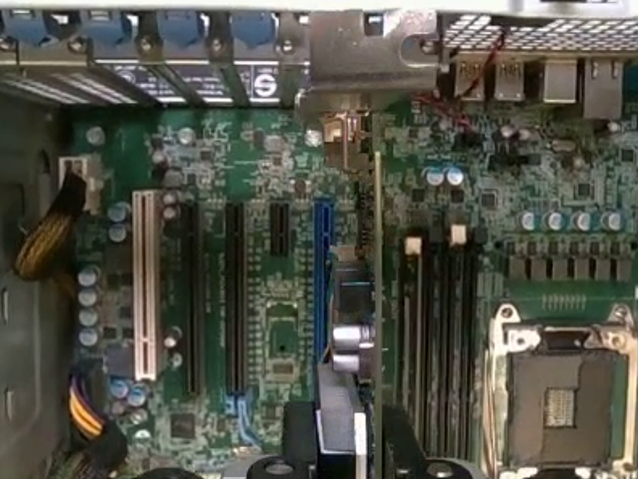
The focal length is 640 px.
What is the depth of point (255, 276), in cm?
29.8
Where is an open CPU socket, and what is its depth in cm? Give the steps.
Pixel: (572, 389)
Edges: (484, 398), (637, 398)
Size in pixels = 637 - 484 = 153 px
Actual size ≈ 7.6 cm
Depth = focal length · actual size / size in pixels = 640 · 7.6 / 153 = 31.8 cm
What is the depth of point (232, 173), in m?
0.295
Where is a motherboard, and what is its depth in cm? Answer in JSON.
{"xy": [540, 187], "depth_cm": 29.8}
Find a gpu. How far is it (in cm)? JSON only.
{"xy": [358, 315], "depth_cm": 14.6}
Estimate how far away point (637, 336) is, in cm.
30.2
